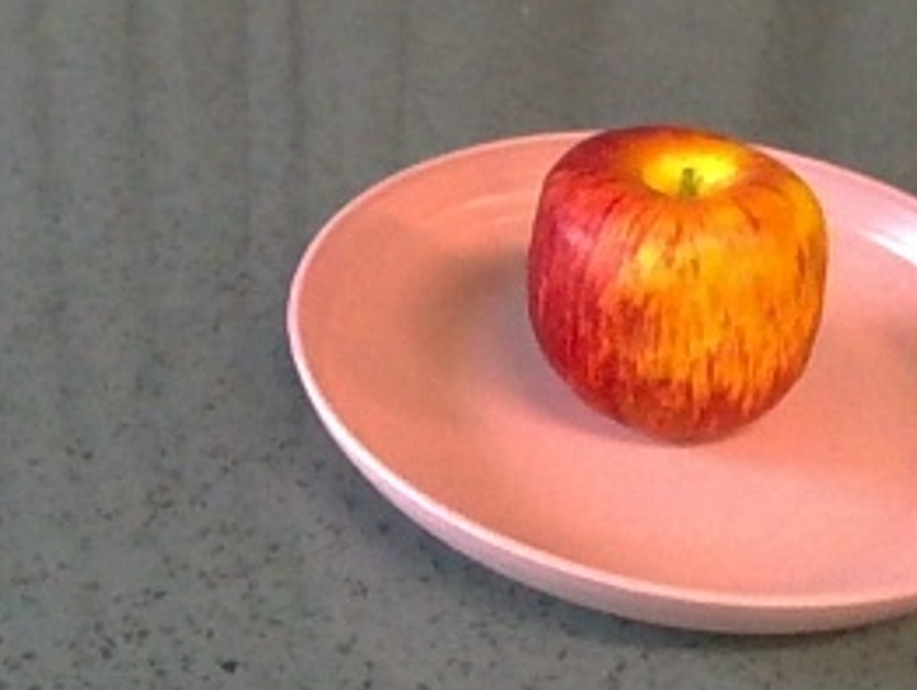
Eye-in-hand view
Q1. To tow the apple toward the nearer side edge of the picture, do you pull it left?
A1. no

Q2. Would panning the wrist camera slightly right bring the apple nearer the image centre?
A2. yes

